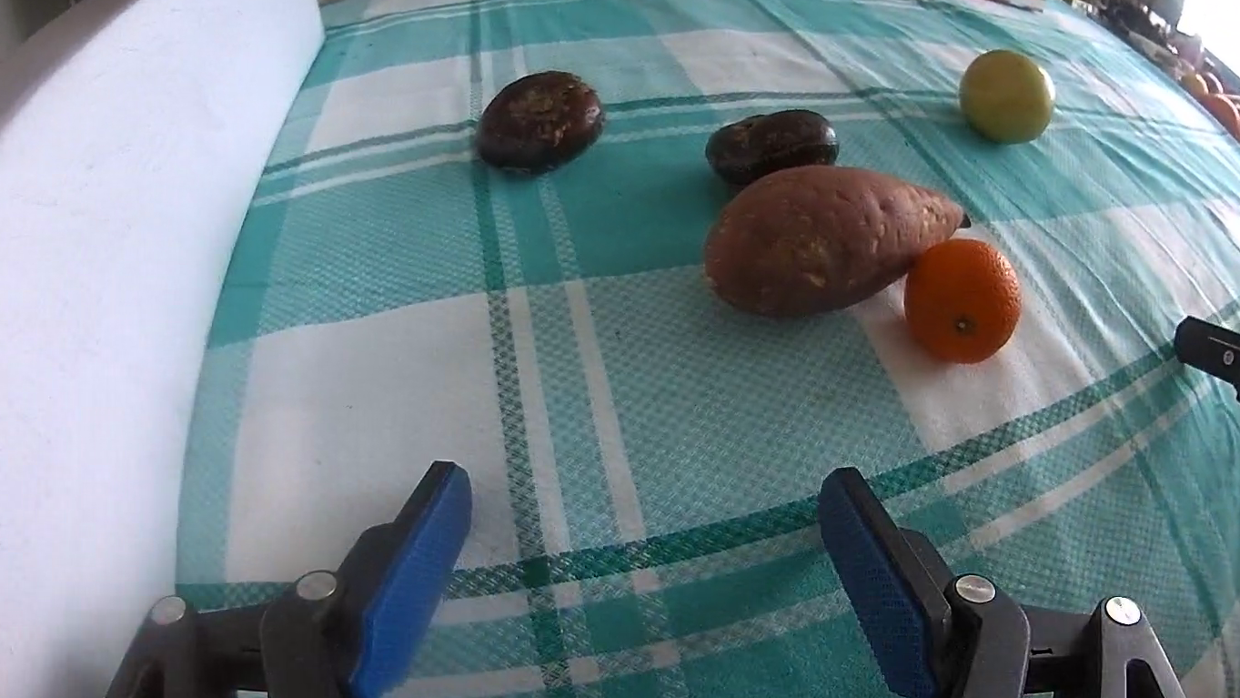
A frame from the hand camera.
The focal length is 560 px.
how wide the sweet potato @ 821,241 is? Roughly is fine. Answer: 4 cm.
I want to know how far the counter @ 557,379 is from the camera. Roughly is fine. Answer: 14 cm.
